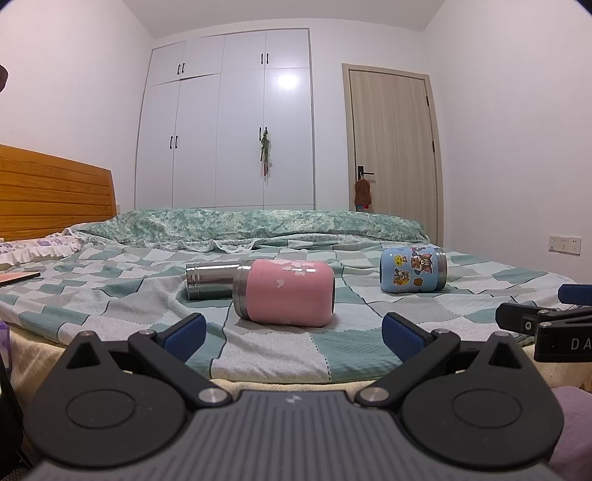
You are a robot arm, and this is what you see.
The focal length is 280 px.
Operator: Compute the depth of the spot at pixel <135, 117> in camera coordinates. A rough figure will do.
Robot: About 2.2 m.
Operator: Based on this photo, what's the distance between the spot at pixel <399, 39> and the spot at pixel <135, 117>? A rough figure will do.
Robot: About 2.8 m.
Operator: In this photo, does the spot at pixel <314, 34> lie less than 1.2 m from the point the shot was taken from?
Robot: No.
Operator: what is distance of the spot at pixel <367, 150> to the camera
A rough figure will do.
Robot: About 2.3 m.
Operator: Distance of the spot at pixel <187, 175> relative to the spot at pixel <314, 34>? A rough figure will do.
Robot: About 1.9 m.
